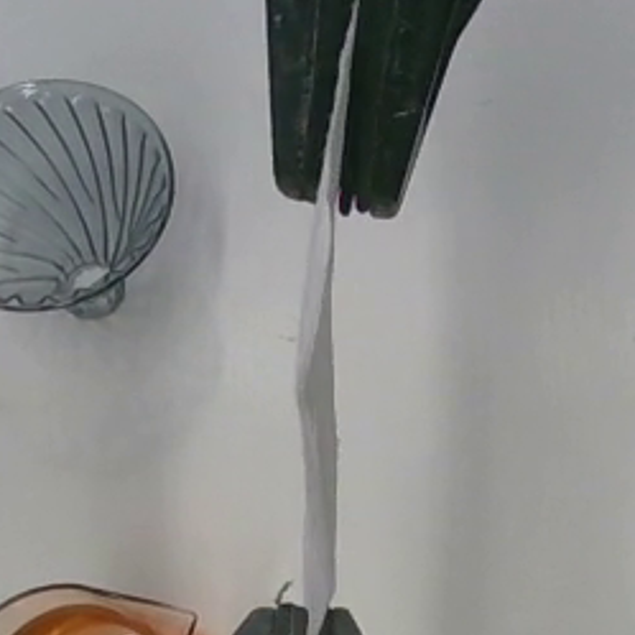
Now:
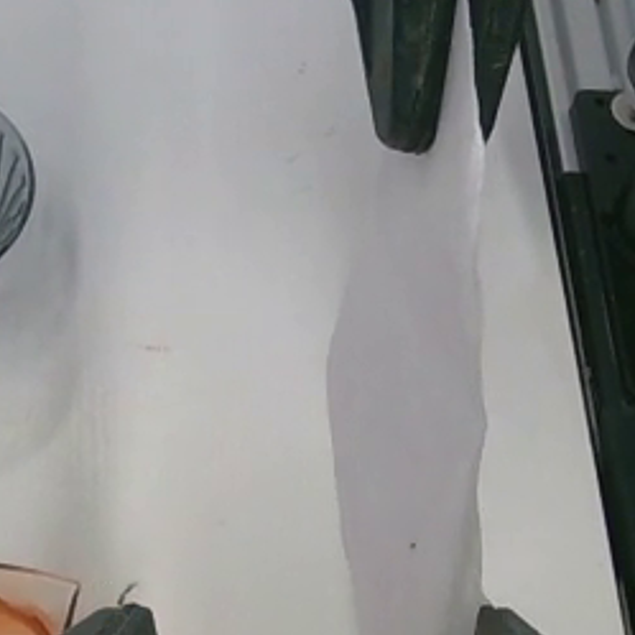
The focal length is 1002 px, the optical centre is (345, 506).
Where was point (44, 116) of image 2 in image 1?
[195, 95]
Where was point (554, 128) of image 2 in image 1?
out of view
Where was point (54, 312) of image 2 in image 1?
[199, 301]
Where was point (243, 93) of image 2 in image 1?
hidden
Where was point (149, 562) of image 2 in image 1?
[282, 559]
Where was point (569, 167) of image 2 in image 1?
out of view
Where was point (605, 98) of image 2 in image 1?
out of view
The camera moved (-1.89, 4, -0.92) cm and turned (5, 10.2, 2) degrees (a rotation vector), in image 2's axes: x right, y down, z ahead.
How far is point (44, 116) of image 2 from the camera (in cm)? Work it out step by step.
Same point in image 1: (195, 95)
Lens distortion: small
Corrected for the turn = (195, 95) rotated by (-5, -10.2, -2) degrees = (0, 187)
Disparity in y = 187 - 116 = 71 px
Pixels from centre = 187 - 506 = -319 px
Depth = (focal length * move down - pixels from centre * move ahead) / disparity = (1002 * 4 - (-319) * (-0.92)) / 71 = (4008 - 293.48) / 71 = 3714.52 / 71 = 52.3 cm
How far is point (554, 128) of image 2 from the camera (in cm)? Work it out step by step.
Same point in image 1: out of view, so can't triangulate
Depth ≈ 56.6 cm
